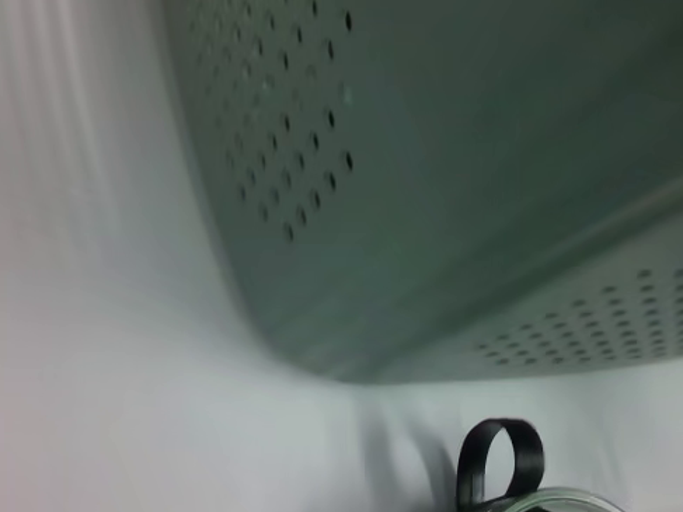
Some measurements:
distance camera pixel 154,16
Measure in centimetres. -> Its depth is about 29 cm.
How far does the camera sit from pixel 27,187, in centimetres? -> It's roughly 25 cm from the lens.
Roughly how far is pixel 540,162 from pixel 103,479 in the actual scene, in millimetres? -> About 155 mm apart.
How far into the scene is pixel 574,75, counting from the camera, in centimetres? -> It's roughly 12 cm from the lens.
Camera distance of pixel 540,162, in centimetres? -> 14 cm.
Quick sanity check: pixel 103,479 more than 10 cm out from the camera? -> yes
